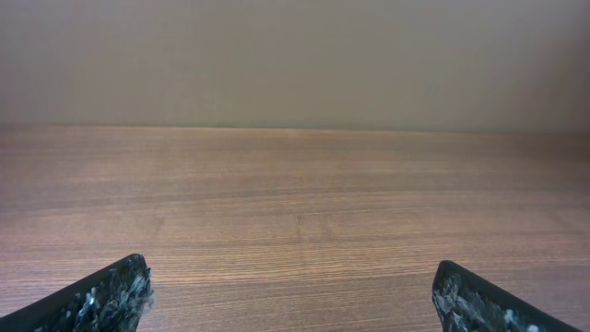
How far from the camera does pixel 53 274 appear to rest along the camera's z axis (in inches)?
11.21

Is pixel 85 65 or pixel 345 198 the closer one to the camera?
pixel 345 198

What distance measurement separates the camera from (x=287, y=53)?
0.56 m

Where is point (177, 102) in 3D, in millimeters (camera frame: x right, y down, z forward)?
(-231, -125, 584)

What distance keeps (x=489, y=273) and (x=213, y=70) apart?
52.9 centimetres

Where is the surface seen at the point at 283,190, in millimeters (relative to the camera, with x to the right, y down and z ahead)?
(-18, 34, 436)

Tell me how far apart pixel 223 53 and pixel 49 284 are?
16.96 inches

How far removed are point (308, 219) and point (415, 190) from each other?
0.19 meters

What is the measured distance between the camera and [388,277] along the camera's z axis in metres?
0.31

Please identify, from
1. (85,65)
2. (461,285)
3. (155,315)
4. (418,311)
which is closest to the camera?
(461,285)

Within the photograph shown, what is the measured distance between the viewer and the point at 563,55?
640 mm

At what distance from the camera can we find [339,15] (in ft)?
1.77

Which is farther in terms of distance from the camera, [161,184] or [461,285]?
[161,184]

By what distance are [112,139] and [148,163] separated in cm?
12.2

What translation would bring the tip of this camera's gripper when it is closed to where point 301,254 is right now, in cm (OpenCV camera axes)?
(0.8, 6.4, 23.5)

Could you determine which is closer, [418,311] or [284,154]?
[418,311]

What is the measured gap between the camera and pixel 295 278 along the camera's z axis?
30.3 centimetres

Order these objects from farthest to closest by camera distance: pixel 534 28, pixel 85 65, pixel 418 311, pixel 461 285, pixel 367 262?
pixel 534 28 > pixel 85 65 > pixel 367 262 > pixel 418 311 > pixel 461 285

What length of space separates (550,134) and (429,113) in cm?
33.0

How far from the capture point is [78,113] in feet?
1.86

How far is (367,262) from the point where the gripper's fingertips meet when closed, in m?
0.26

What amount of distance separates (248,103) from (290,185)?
238 millimetres

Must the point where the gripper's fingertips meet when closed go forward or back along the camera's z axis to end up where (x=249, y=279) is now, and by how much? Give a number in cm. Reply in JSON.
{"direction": "forward", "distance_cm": 20.1}

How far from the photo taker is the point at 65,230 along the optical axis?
0.34 meters

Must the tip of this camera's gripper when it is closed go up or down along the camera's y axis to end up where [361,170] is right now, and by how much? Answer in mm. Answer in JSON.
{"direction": "up", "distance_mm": 28}

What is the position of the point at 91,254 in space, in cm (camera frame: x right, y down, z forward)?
(-21.3, 9.1, 30.9)

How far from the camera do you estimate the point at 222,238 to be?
342 mm
